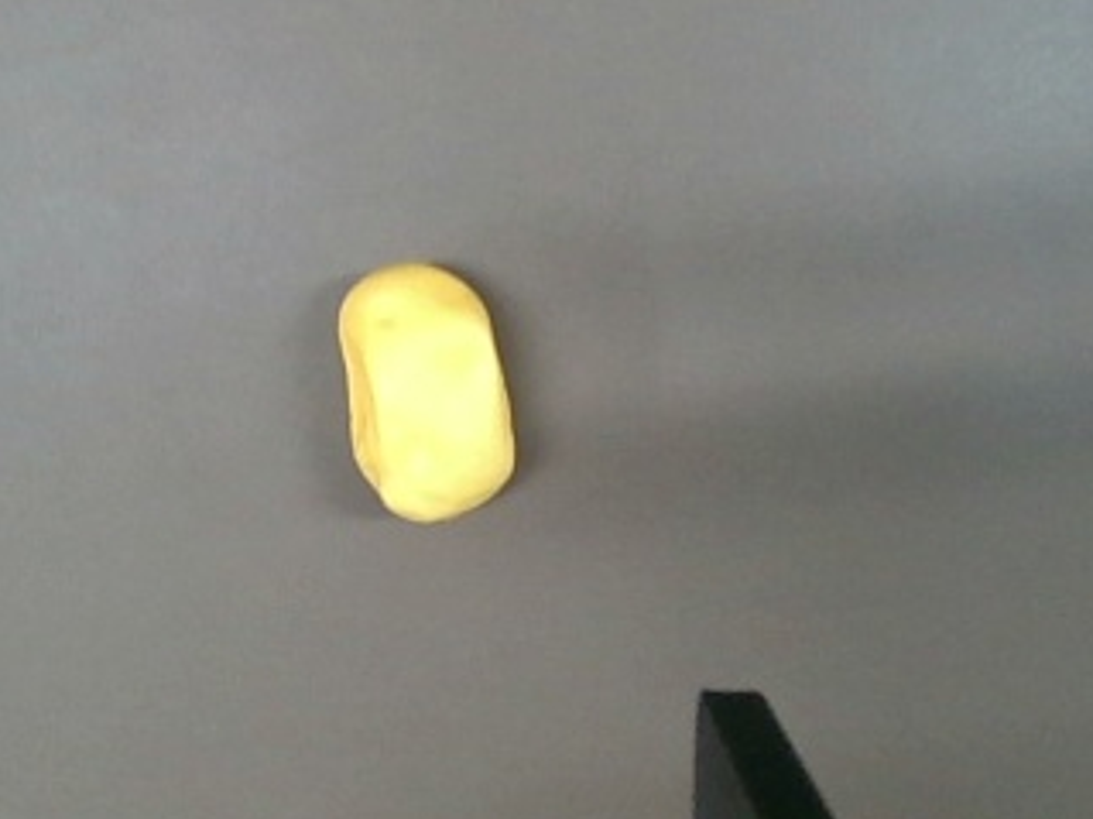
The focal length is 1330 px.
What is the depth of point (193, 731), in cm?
50.1
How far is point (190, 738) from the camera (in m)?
0.502
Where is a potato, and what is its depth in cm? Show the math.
Pixel: (423, 392)
Edges: (408, 261), (445, 519)
Size in pixels = sqrt((445 - 408)^2 + (519 - 261)^2) = 261 px
Actual size: about 8.7 cm
Depth = focal length * actual size / size in pixels = 1330 * 8.7 / 261 = 44.3 cm
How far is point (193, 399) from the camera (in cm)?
49.5
